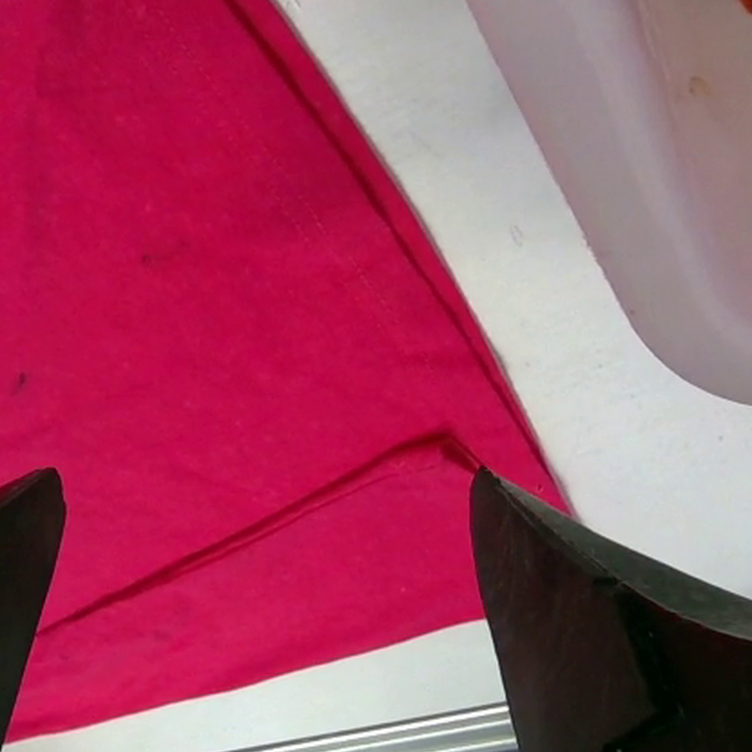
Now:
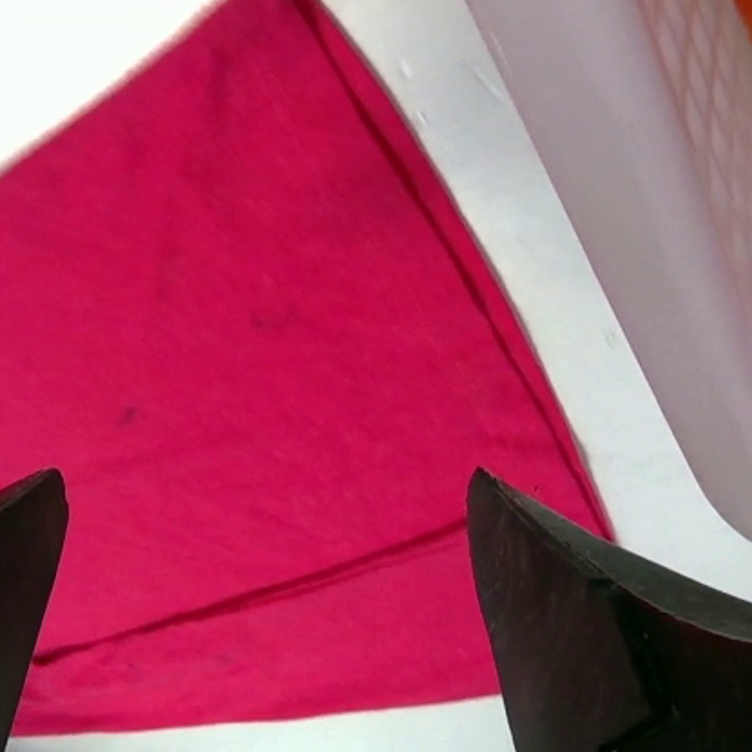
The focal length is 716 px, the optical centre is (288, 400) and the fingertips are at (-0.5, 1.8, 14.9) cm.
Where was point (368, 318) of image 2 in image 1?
[264, 239]
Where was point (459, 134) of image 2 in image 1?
[336, 20]
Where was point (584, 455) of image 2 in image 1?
[502, 365]
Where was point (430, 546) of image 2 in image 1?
[358, 482]
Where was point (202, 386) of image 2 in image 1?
[95, 339]
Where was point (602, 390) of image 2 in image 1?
[513, 292]
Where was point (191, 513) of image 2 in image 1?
[106, 483]
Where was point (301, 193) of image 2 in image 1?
[175, 102]
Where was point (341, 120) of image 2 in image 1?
[209, 12]
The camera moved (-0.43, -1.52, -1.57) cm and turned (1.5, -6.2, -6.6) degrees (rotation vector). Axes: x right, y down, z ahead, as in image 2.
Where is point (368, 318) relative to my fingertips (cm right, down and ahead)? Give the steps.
Match in image 1: (264, 239)
Lens distortion: small
Corrected for the turn = (264, 239) rotated by (-1.5, 6.2, 6.6) degrees = (359, 261)
Shift in y = 261 - 318 = -57 px
Pixels from centre = 261 - 400 = -139 px
Depth = (focal length * move down - pixels from centre * move ahead) / shift = (716 * (-1.52) - (-139) * (-1.57)) / (-57) = (-1088.32 - 218.23) / (-57) = -1306.55 / (-57) = 22.9 cm
Right of the camera = (x - centre x) * depth / focal length = (368 - 288) * 22.9 / 716 = 2.6 cm
Down from the camera = (y - centre y) * depth / focal length = (318 - 400) * 22.9 / 716 = -2.6 cm
Offset = (right, down, depth) - fingertips = (2.6, -2.6, 22.9) - (-0.5, 1.8, 14.9) = (3.1, -4.4, 8.0) cm
Between the fingers? no
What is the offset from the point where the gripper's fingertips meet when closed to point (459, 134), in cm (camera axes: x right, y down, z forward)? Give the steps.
Match in image 1: (336, 20)
Lens distortion: small
Corrected for the turn = (336, 20) rotated by (-1.5, 6.2, 6.6) degrees = (456, 50)
Shift in y = 50 - 134 = -84 px
Pixels from centre = 50 - 400 = -350 px
Depth = (focal length * move down - pixels from centre * move ahead) / shift = (716 * (-1.52) - (-350) * (-1.57)) / (-84) = (-1088.32 - 549.5) / (-84) = -1637.82 / (-84) = 19.5 cm
Right of the camera = (x - centre x) * depth / focal length = (459 - 288) * 19.5 / 716 = 4.7 cm
Down from the camera = (y - centre y) * depth / focal length = (134 - 400) * 19.5 / 716 = -7.2 cm
Offset = (right, down, depth) - fingertips = (4.7, -7.2, 19.5) - (-0.5, 1.8, 14.9) = (5.2, -9.0, 4.6) cm
Between the fingers? no
